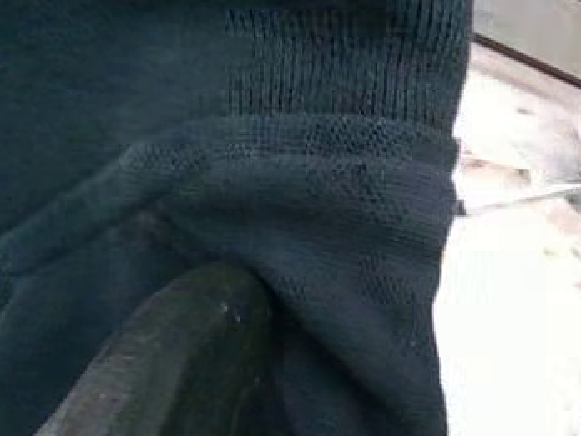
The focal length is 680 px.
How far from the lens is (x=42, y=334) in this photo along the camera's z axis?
0.122 metres

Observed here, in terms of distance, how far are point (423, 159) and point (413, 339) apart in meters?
0.024

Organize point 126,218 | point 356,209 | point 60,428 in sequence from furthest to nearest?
point 126,218 → point 356,209 → point 60,428

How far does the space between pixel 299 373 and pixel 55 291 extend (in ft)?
0.165

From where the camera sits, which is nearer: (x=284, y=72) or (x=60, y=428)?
(x=60, y=428)

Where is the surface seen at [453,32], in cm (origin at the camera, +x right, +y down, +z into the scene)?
(2.1, -2.4, 8.8)

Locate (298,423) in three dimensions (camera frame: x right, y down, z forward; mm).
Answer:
(1, 28, 92)

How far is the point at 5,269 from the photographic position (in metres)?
0.127

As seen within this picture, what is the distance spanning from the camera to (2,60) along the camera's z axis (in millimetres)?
109

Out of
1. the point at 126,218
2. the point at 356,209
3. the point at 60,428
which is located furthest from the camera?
the point at 126,218

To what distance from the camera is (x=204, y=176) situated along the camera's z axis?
97 millimetres

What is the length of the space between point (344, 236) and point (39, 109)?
0.055m

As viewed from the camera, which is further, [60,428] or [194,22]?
[194,22]

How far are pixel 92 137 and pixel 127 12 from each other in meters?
0.022

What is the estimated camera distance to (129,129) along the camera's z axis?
0.108 m

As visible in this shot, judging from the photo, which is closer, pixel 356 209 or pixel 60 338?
pixel 356 209

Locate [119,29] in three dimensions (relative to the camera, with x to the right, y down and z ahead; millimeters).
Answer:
(-23, -26, 101)

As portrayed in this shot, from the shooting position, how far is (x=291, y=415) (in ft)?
0.304

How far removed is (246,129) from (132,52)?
0.071 feet

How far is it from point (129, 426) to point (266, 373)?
32 mm

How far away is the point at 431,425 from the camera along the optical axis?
3.55 inches

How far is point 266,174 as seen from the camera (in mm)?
90

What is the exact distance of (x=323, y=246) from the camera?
0.088 m
